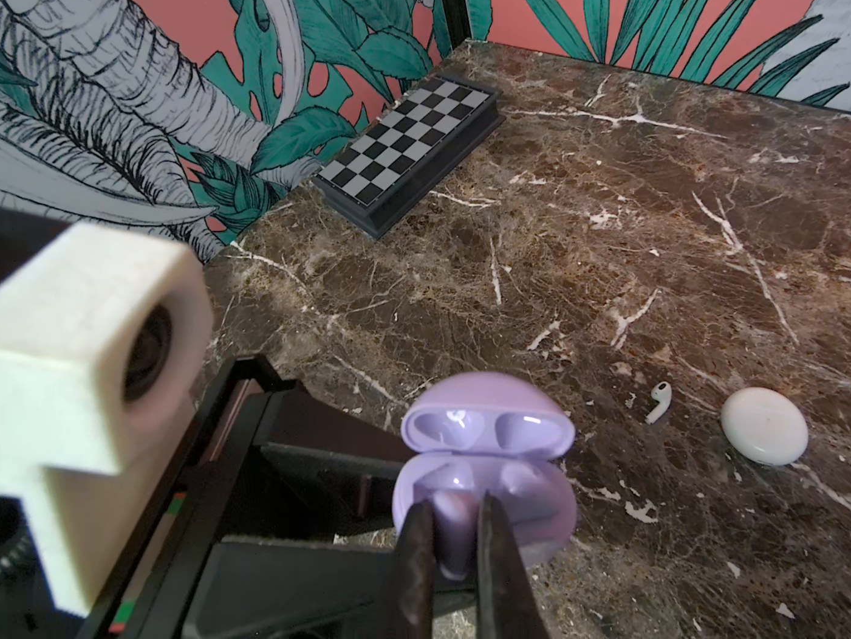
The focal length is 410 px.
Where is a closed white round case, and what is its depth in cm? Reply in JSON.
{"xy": [765, 424], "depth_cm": 28.1}
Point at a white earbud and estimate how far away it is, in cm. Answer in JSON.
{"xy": [662, 399], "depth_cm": 31.7}
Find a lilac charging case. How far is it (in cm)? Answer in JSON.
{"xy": [540, 510], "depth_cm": 10.6}
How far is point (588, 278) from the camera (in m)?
0.399
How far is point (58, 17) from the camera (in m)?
0.395
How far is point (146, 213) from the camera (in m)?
0.518
